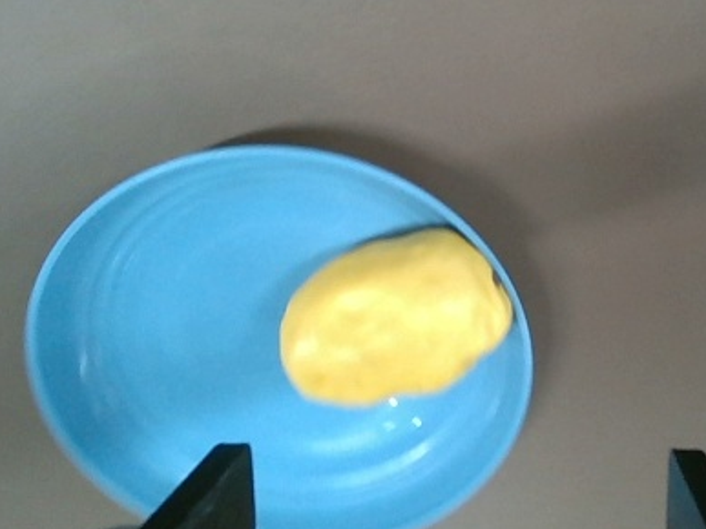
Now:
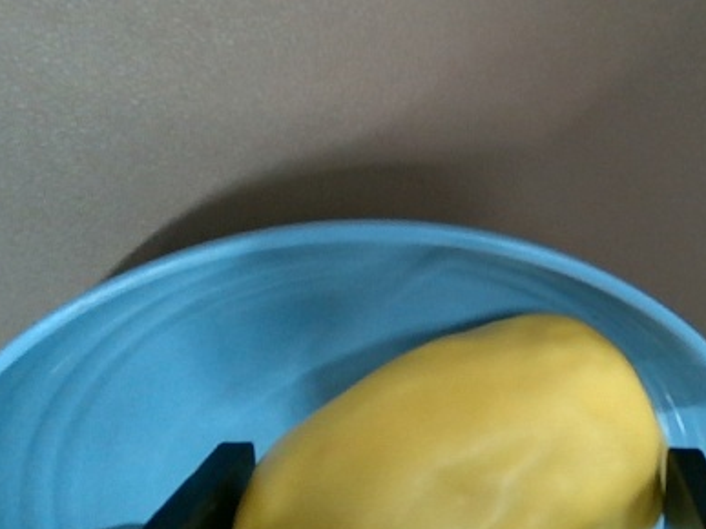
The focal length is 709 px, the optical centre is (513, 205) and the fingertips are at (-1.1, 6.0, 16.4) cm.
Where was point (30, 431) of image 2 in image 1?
[112, 241]
